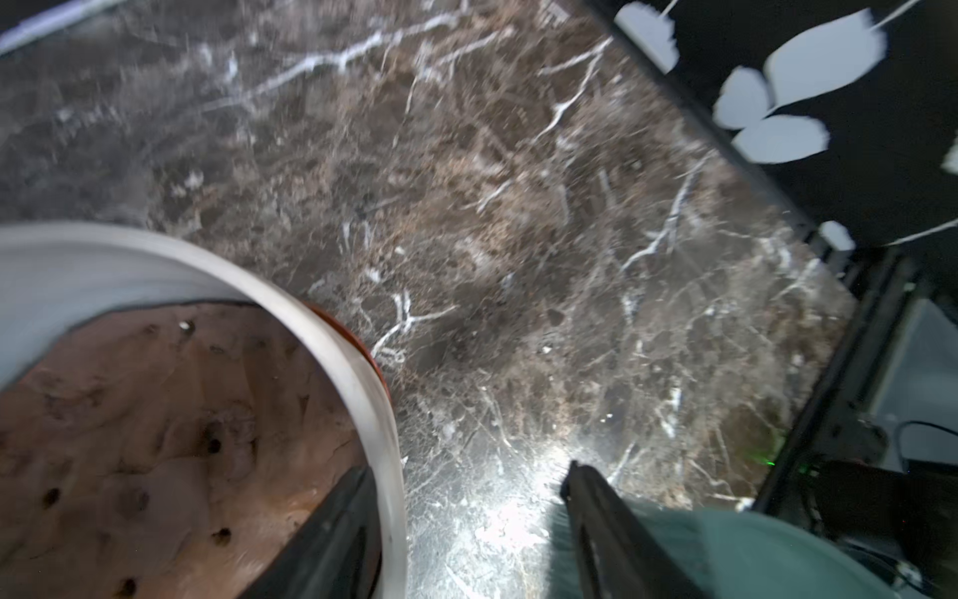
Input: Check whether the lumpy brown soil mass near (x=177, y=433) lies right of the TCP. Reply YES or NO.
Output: NO
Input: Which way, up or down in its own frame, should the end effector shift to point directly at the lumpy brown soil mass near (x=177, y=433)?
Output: down
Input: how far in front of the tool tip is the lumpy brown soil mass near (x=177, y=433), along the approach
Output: 4.3 cm
